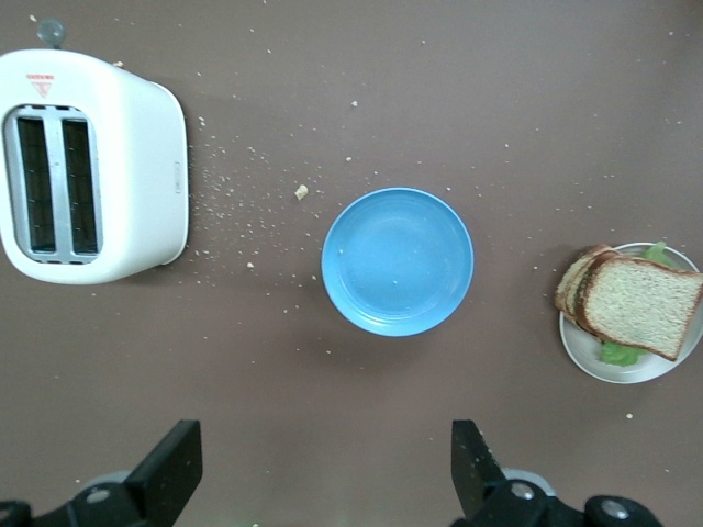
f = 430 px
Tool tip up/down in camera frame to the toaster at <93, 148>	up
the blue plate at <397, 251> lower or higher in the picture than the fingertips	higher
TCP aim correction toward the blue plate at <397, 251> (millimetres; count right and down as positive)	[+66, -49]
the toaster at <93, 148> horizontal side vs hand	left
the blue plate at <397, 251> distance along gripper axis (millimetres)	412
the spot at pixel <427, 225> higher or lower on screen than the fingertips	higher
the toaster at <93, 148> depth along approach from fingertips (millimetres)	245
